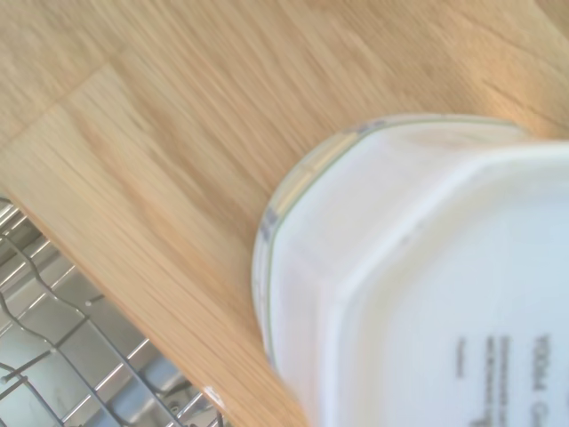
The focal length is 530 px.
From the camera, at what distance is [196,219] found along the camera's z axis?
0.464 ft

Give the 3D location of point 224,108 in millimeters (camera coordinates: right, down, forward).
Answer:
(-18, -30, 145)

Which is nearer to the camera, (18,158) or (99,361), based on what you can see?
(18,158)

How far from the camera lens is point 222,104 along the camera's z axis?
14.5 cm

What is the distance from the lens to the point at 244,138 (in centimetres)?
14.6

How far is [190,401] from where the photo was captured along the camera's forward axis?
40.9 centimetres

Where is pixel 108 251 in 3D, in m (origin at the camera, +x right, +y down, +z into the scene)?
(-0.047, 0.009, 0.137)

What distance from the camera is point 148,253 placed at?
13.9 centimetres

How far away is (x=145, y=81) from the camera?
0.464 ft

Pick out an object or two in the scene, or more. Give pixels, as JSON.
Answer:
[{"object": "mug", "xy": [419, 275]}]

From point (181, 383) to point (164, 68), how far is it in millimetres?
327

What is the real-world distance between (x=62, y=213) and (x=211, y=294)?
43 millimetres

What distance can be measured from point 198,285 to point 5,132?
61 millimetres

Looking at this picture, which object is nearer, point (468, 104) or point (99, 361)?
point (468, 104)

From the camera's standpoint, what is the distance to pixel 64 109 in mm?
137

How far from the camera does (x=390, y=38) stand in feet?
0.51

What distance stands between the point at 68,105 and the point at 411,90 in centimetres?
9.4
